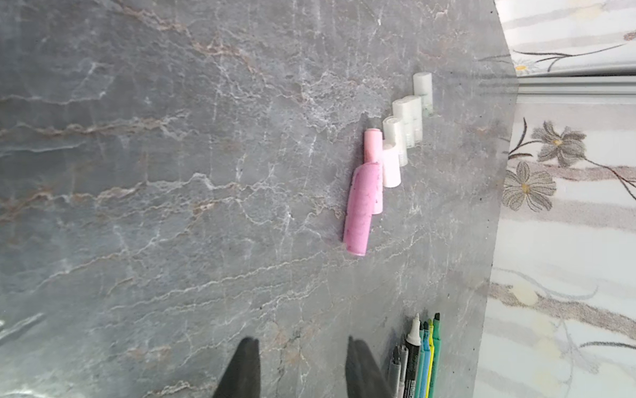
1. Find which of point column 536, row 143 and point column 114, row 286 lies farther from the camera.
point column 536, row 143
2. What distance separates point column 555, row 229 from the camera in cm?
75.3
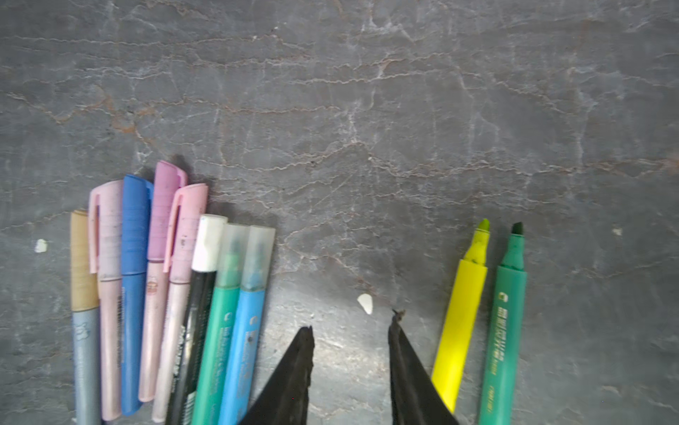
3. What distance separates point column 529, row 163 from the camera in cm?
15.4
